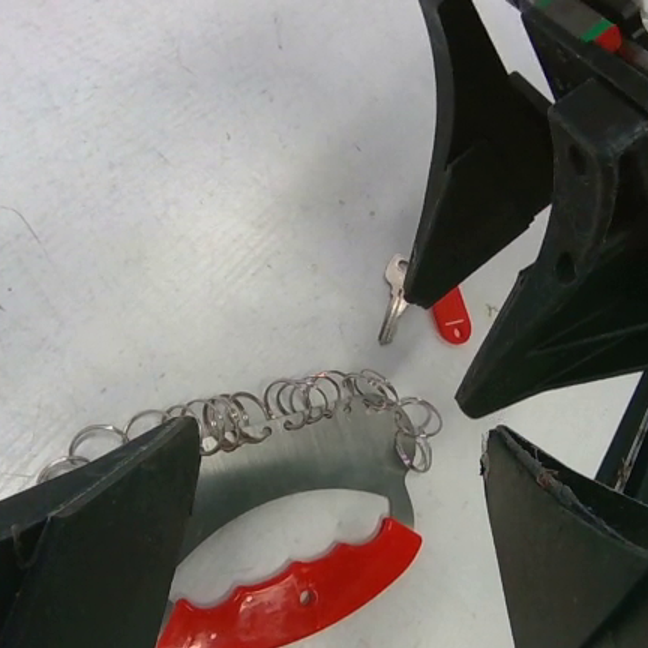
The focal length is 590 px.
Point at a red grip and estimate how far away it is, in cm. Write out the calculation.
Pixel: (309, 596)
Edges: (280, 573), (305, 635)
Apparent size = sqrt((305 - 280)**2 + (635 - 573)**2) = 67 px
Real size ~ 2.7 cm
Depth = focal length * real size / apparent size = 590 * 2.7 / 67 = 23.8 cm
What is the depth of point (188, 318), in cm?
25.7
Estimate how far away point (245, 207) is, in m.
0.28
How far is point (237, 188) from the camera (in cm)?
28.5
